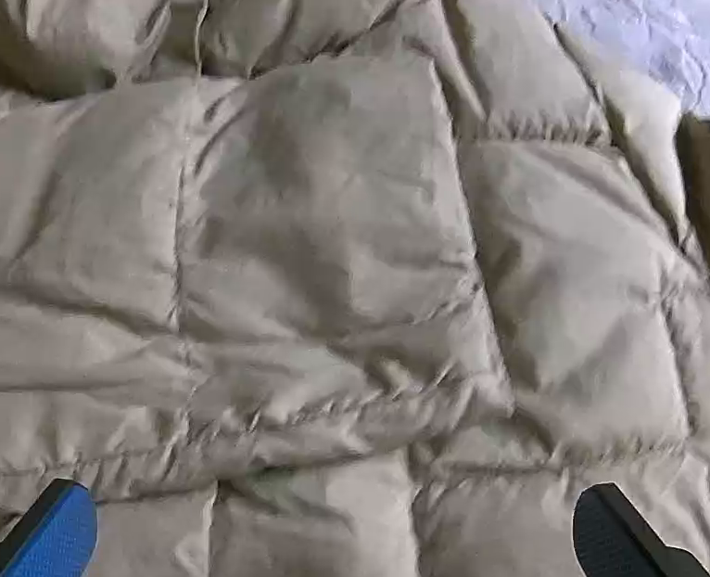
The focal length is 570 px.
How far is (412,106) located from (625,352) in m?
0.113

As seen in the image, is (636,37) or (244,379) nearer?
(244,379)

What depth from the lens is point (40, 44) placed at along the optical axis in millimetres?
191

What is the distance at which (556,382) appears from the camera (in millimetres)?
180

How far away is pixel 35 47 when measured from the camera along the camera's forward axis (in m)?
0.191

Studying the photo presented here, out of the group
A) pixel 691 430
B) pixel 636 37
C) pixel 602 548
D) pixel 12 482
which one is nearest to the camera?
pixel 602 548

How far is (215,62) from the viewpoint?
21.4cm

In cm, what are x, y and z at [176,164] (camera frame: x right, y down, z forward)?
(-5.7, -4.0, 17.6)

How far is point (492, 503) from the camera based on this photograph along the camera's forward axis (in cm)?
16.2

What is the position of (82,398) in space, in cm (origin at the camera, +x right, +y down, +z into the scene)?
(-8.0, 3.2, 15.3)

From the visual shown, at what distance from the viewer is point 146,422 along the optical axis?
0.497ft

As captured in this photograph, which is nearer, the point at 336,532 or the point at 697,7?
the point at 336,532

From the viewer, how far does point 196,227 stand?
168 millimetres

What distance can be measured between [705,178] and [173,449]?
9.35 inches

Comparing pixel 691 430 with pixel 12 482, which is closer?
pixel 12 482

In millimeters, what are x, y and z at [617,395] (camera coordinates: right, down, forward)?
(90, 35, 178)

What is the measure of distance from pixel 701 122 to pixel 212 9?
22.6 centimetres

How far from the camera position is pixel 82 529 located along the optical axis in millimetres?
95

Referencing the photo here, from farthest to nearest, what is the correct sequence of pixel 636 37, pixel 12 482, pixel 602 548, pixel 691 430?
pixel 636 37 → pixel 691 430 → pixel 12 482 → pixel 602 548

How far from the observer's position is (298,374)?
0.157m

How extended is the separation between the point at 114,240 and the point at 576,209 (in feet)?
0.539

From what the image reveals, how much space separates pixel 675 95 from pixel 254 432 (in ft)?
0.870

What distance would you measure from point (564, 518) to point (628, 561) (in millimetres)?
86
